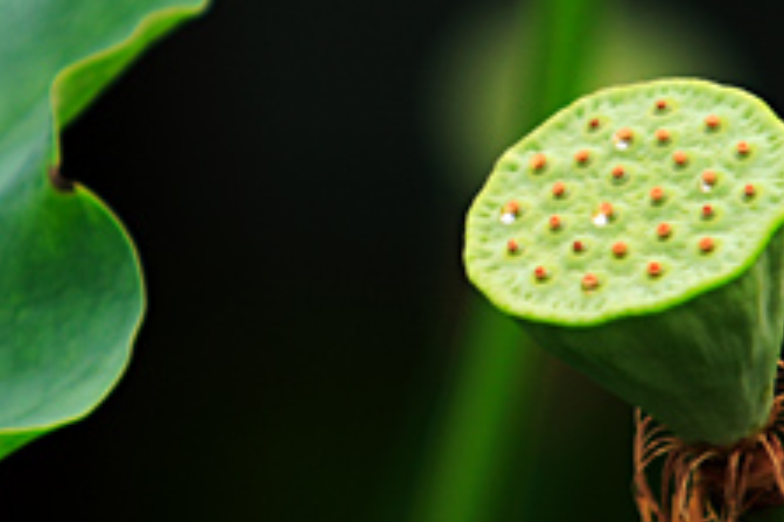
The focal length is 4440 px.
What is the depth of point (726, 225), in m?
0.916
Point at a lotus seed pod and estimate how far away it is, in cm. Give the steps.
Position in the image: (652, 246)
Endpoints: (572, 106), (754, 432)
Apparent size = √((754 − 572)² + (432 − 106)²) = 373 px
Real size ≈ 7.7 cm
Distance from the camera = focal length × real size ÷ apparent size = 4440 × 7.7 ÷ 373 = 91.7 cm
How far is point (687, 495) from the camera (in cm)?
93.0
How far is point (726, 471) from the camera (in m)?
0.927
